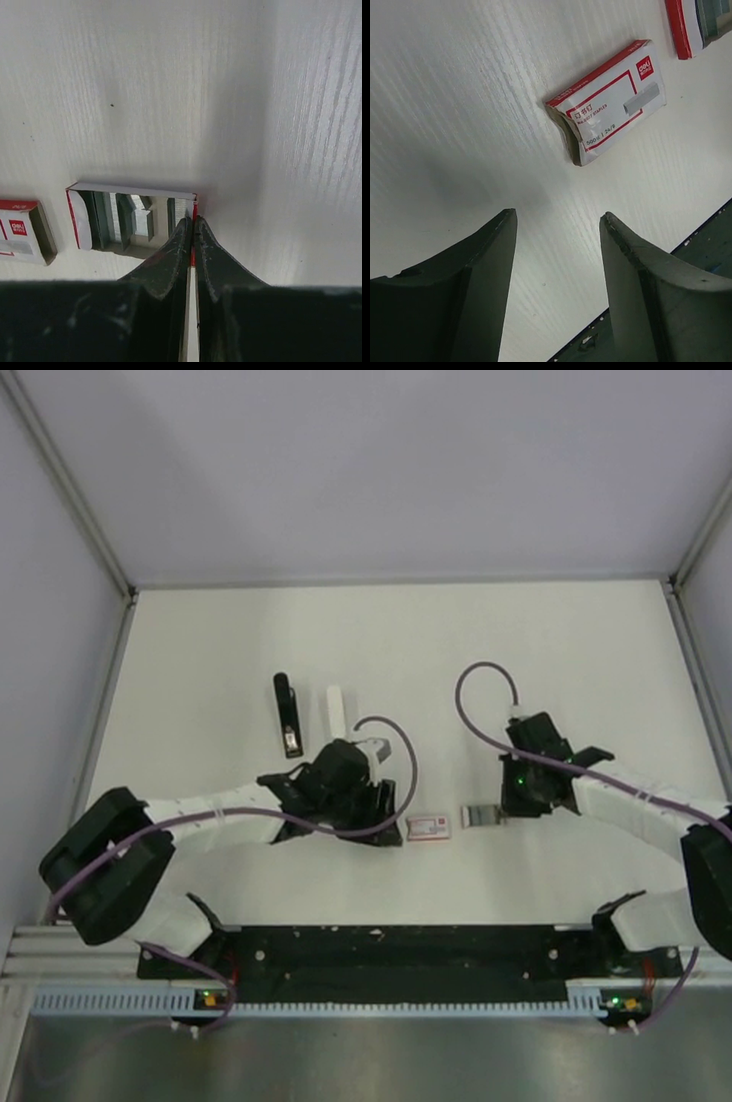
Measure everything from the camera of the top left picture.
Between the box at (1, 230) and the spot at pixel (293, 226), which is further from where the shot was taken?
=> The box at (1, 230) sits farther back.
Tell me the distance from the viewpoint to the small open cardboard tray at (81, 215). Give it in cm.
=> Estimated at 16.1 cm.
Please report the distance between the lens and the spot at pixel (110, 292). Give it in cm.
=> About 3.3 cm.
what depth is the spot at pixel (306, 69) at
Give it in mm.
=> 109 mm from the camera.
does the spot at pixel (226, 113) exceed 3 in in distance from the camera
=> yes
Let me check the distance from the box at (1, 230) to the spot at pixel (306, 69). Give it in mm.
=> That's roughly 184 mm.
